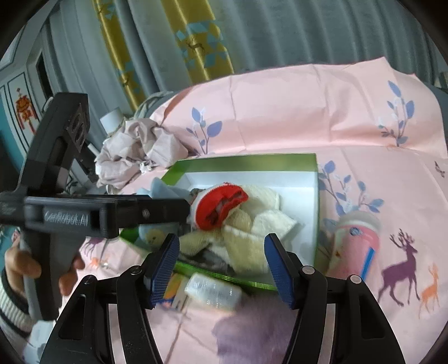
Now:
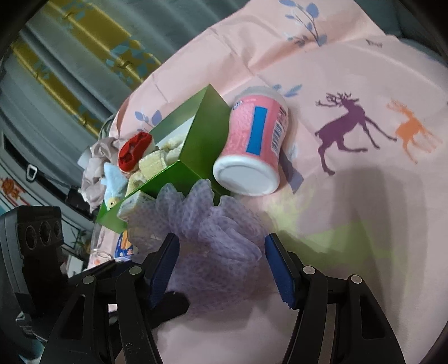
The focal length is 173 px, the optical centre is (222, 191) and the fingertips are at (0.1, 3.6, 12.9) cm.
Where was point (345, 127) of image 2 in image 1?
[400, 275]
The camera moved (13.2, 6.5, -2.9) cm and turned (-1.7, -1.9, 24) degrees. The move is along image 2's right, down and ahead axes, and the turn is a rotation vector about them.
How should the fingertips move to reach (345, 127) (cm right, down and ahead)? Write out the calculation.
Match in image 1: (400, 275)
Lens distortion: too large to triangulate
Depth ≈ 12.8 cm
Right of the camera ≈ 12.0 cm
Down from the camera ≈ -6.3 cm
Offset = (right, down, depth) − fingertips = (12.0, -6.3, 12.8) − (0.1, 3.6, 12.9) = (11.9, -9.9, -0.1) cm
Would closing now pinch that exact spot? no
